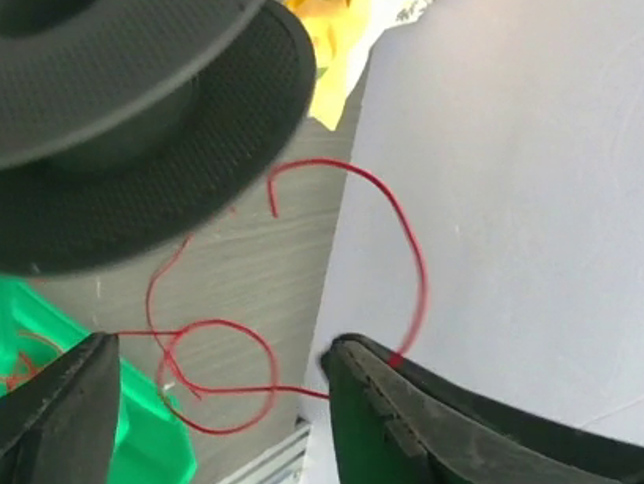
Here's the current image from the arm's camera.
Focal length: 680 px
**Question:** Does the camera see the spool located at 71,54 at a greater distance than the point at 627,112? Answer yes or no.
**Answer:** no

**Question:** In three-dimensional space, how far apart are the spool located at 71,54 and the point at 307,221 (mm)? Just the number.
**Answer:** 527

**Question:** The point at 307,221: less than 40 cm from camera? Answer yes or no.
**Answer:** no

